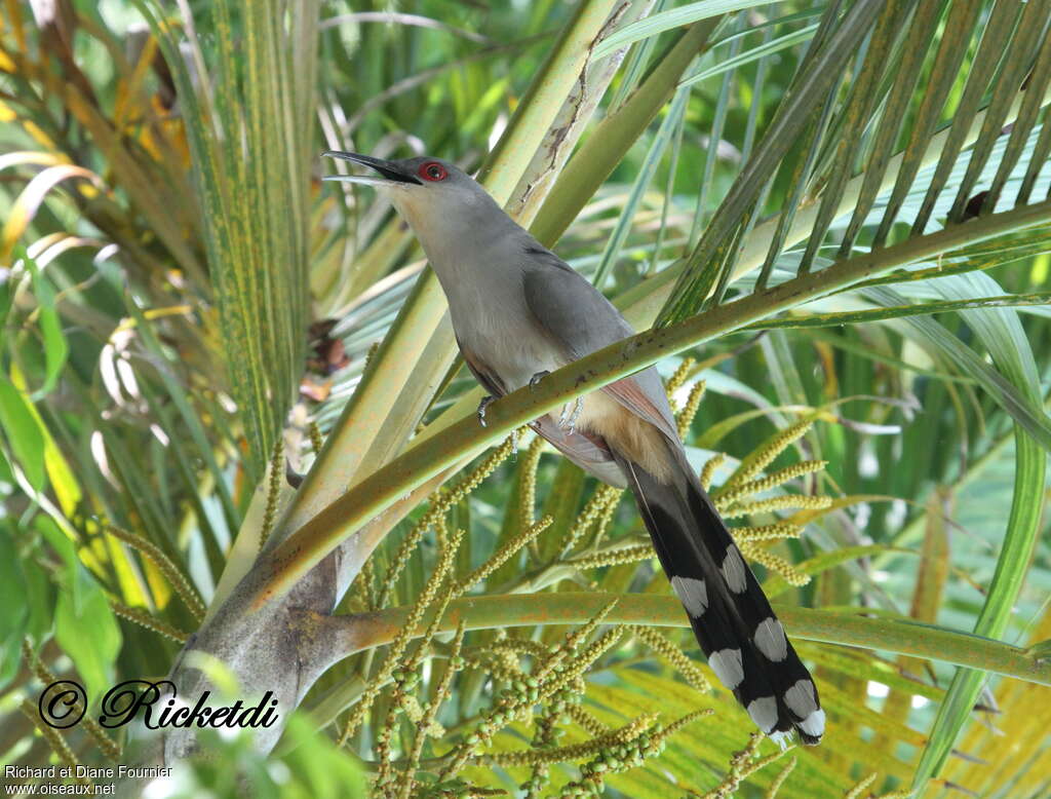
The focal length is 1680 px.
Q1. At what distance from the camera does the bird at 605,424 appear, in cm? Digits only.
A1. 91.7

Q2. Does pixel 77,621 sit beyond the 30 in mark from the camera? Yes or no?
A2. no

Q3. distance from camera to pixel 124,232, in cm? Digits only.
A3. 119.8

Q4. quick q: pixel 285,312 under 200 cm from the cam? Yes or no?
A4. yes

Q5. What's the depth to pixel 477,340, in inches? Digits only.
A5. 34.9

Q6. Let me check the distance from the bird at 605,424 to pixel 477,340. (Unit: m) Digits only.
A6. 0.087

